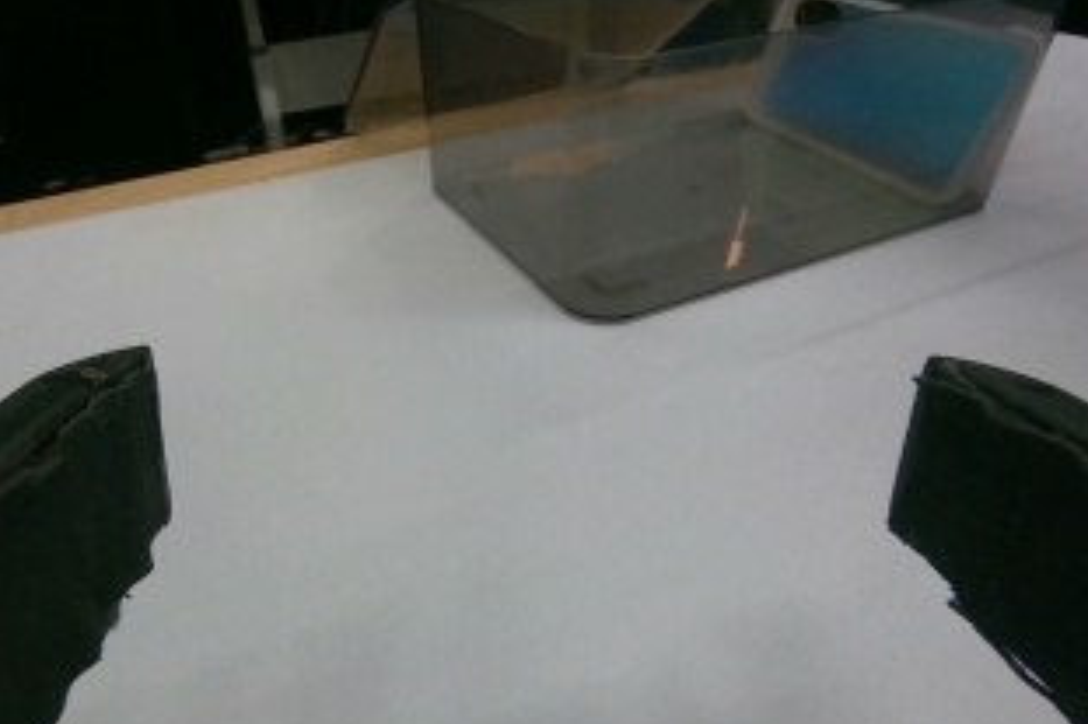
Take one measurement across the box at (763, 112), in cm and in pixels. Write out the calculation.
Actual span ≈ 26.1 cm
Opposite edges: (430, 157), (1034, 76)
Span in pixels = √((1034 - 430)² + (157 - 76)²) = 609 px
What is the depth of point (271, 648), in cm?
18.3
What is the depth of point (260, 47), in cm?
159.9
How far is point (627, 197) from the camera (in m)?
0.258
